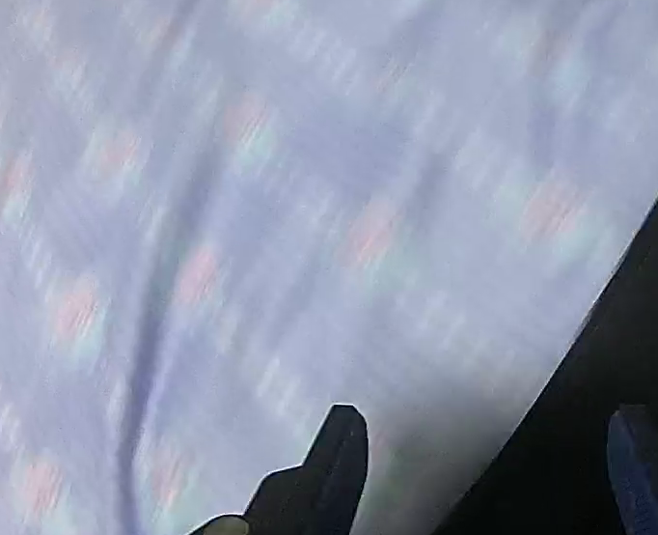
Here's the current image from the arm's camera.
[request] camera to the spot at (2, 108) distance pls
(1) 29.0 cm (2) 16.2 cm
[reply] 1
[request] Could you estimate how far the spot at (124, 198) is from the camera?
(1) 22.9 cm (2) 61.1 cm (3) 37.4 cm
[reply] 1
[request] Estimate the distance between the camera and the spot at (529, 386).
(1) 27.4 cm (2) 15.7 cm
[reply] 2
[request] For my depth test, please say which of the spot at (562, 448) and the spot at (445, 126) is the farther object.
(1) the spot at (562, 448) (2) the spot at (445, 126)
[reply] 2
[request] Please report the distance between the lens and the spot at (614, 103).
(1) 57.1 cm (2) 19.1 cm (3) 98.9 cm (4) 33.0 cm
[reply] 2
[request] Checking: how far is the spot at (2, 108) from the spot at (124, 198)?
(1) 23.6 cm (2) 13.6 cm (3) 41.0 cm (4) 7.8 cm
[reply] 2
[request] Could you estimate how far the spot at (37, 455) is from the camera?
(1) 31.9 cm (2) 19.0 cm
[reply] 2
